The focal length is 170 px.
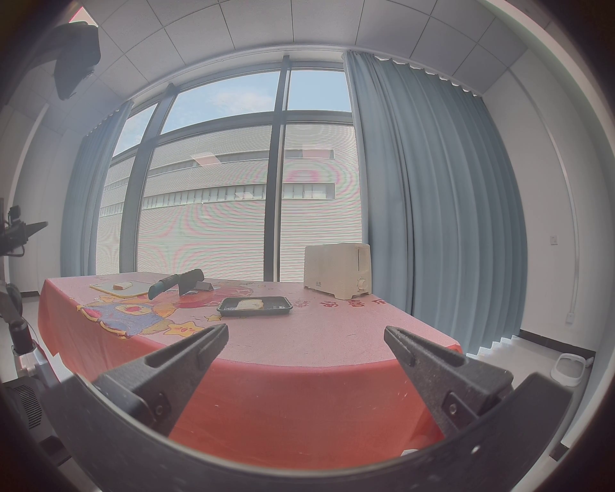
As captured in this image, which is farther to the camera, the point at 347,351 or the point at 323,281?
the point at 323,281

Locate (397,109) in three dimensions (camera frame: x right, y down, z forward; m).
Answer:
(0.676, -1.033, 0.940)

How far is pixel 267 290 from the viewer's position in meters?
0.56

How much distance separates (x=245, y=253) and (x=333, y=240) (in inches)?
24.01

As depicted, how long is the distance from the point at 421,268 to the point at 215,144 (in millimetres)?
1800

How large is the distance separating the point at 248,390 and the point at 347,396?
0.11 m

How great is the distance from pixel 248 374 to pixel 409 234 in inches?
40.12

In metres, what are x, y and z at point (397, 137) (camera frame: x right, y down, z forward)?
(0.615, -0.744, 0.931)

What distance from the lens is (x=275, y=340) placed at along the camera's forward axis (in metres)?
0.22

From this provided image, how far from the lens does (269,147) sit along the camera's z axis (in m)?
1.16

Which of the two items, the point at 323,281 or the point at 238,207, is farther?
the point at 238,207

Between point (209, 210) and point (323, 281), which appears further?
point (209, 210)

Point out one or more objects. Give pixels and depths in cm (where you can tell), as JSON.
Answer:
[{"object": "blue-handled knife", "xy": [168, 286], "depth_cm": 32.5}, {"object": "white toaster", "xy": [337, 270], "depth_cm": 47.5}, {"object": "dark rectangular plate", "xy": [274, 307]}]

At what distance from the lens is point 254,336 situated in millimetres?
230

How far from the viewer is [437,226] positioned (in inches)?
35.47

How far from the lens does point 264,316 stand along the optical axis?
0.31 meters

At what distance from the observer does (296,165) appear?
1119mm

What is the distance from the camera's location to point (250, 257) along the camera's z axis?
1122 millimetres
